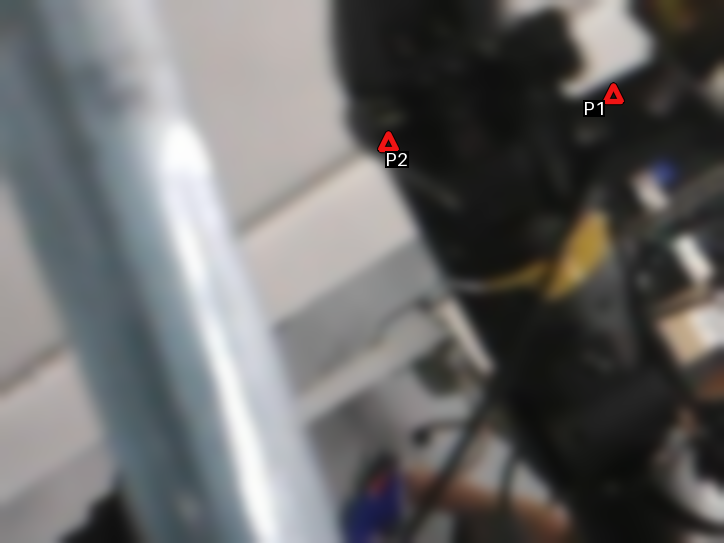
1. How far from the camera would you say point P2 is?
0.372 m.
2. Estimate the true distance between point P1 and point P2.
0.071 m.
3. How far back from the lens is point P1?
0.380 m.
